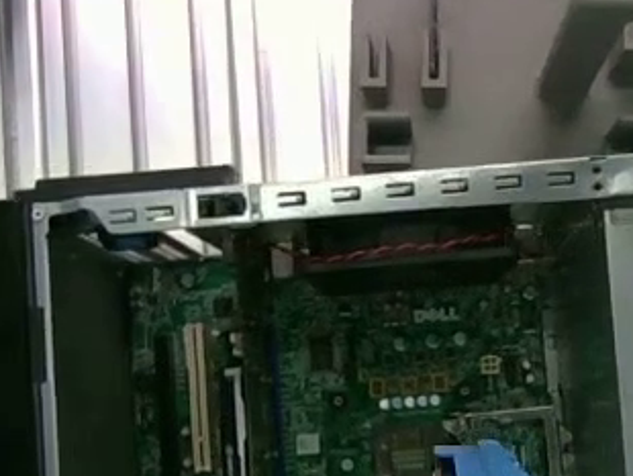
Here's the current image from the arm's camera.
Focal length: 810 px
Prompt: How far is the surface at (509, 39) from me, looking through this camera in m?
Response: Roughly 0.512 meters.

Prompt: How far is the surface at (364, 107) from me, looking through this camera in m?
Response: Roughly 0.516 meters.

Prompt: How far is the surface at (266, 21) from me, looking through this camera in m?
Response: Roughly 0.544 meters.

